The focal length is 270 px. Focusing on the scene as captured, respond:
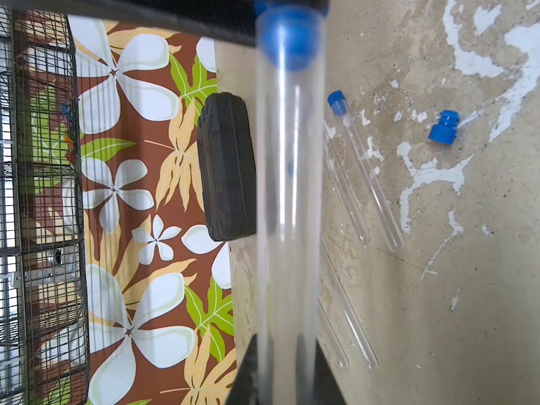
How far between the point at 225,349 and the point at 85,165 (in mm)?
485

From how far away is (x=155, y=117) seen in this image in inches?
23.92

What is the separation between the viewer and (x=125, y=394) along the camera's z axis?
55.3 cm

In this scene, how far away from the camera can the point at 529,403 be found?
0.509 feet

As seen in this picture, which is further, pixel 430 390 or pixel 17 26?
pixel 17 26

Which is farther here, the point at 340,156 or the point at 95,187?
the point at 95,187

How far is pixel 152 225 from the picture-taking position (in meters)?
0.592

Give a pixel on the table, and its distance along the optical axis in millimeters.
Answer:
[520,335], 157 millimeters

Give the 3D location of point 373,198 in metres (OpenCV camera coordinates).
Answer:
(0.100, -0.004, 0.251)

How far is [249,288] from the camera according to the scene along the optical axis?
1.773 ft

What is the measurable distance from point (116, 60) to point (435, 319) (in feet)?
2.278

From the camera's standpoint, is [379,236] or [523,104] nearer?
[523,104]

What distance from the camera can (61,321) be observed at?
1.594 ft

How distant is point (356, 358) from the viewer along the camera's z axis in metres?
0.284

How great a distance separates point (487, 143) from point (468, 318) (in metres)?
0.114

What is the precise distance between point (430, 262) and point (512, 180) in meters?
0.079

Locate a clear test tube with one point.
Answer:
[288,196]

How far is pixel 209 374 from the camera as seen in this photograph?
2.061 feet

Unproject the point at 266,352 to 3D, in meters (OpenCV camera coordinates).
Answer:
(-0.001, 0.033, 0.063)
